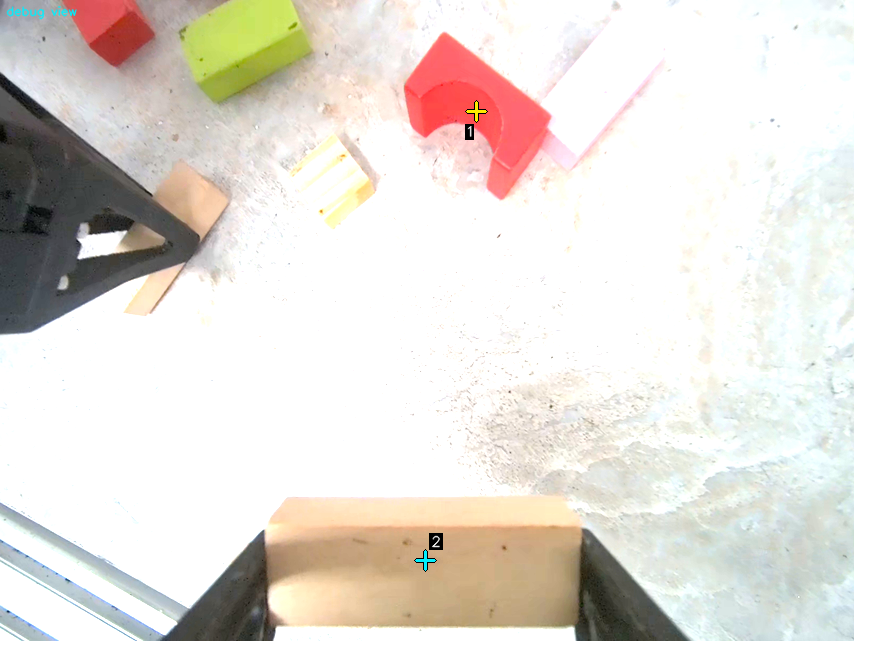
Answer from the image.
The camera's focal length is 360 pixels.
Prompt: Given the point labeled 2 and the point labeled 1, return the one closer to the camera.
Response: the point labeled 2

